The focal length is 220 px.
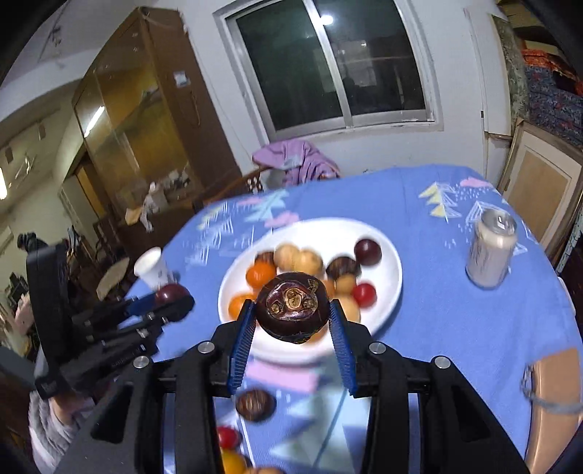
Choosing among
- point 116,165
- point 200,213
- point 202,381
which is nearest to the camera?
point 202,381

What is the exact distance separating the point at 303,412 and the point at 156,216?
1.418m

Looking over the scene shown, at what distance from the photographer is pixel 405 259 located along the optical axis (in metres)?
0.306

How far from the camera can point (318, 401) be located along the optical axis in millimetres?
192

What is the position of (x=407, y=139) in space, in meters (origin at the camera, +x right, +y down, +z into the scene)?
(0.671, -0.642, 1.080)

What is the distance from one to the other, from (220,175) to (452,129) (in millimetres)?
1478

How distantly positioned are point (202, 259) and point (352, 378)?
18.84 inches

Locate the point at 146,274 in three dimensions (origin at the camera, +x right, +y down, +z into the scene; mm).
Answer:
(-284, 50, 366)

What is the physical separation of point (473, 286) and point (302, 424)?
27.1cm

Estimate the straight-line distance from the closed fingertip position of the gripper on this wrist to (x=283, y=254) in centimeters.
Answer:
21.0

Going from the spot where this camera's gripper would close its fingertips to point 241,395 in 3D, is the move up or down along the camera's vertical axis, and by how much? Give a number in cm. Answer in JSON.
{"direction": "down", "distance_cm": 12.1}

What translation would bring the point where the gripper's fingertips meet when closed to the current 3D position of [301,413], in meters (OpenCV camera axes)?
(0.008, 0.133, 0.058)

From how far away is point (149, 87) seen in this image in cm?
84.0

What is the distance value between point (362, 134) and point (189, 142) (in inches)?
39.59

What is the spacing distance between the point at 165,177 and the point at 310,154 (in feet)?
4.051

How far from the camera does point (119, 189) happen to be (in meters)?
1.463

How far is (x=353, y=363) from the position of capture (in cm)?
6.8

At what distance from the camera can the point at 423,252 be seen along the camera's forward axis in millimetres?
303

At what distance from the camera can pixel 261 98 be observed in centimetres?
126.6

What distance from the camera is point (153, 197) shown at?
3.990 ft

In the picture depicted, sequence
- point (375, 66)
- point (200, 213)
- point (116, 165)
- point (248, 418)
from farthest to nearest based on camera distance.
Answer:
point (116, 165), point (375, 66), point (200, 213), point (248, 418)

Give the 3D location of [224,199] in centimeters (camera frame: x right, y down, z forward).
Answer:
(-36.6, -26.3, 113.9)

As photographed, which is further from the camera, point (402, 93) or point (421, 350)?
point (402, 93)

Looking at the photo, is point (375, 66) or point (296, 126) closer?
point (375, 66)

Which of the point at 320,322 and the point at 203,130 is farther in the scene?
the point at 203,130

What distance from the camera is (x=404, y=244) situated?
32.9cm

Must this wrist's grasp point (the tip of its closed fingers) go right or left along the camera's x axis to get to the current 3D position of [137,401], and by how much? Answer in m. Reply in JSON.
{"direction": "left", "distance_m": 0.046}
